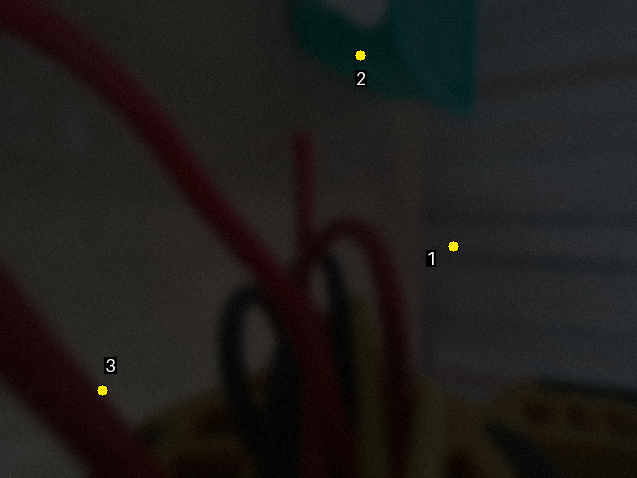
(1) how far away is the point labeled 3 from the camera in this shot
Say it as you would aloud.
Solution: twenty centimetres
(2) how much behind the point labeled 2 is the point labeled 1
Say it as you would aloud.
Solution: forty-one centimetres
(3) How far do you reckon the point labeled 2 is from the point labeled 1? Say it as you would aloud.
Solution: fifty centimetres
